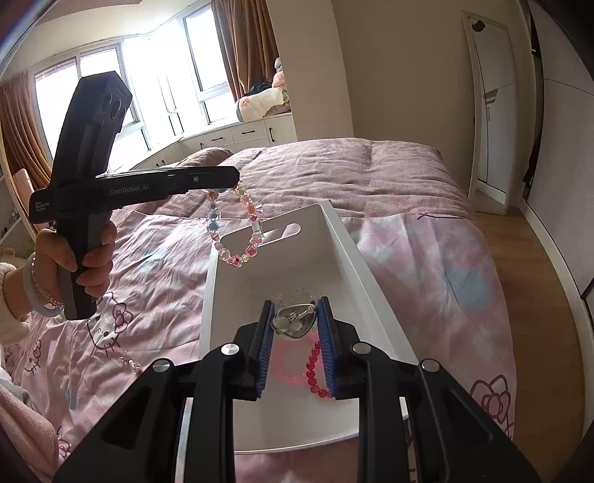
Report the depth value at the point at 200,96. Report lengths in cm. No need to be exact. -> Around 219cm.
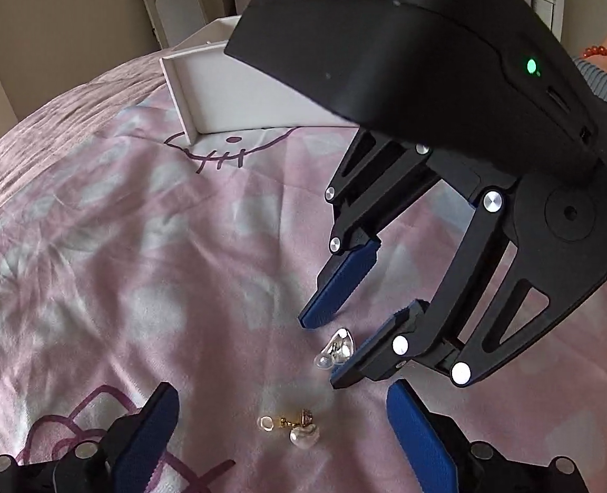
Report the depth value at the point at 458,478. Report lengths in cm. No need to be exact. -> Around 6cm.
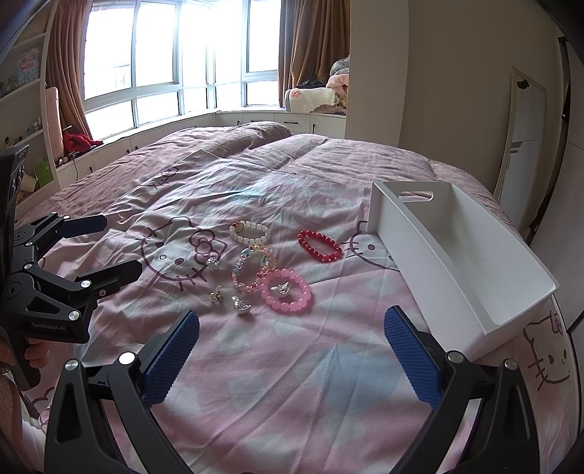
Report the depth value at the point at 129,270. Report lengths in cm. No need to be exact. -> Around 13cm.
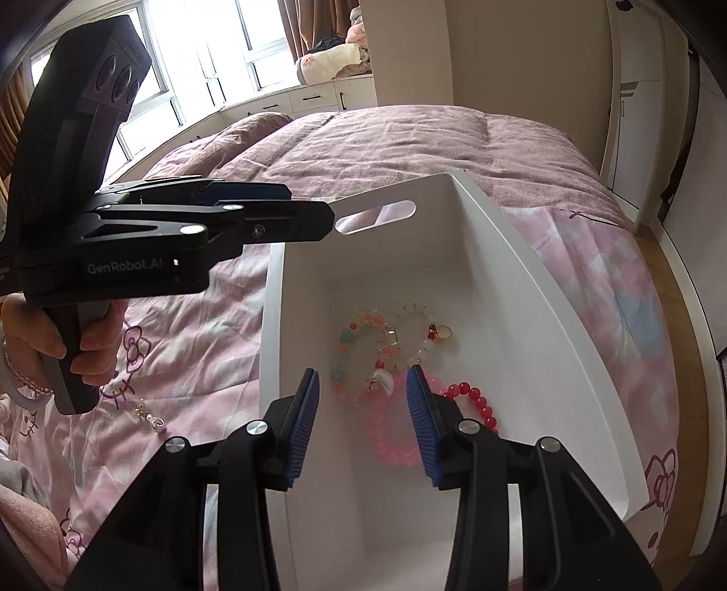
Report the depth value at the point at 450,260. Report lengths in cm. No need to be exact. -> Around 29cm.
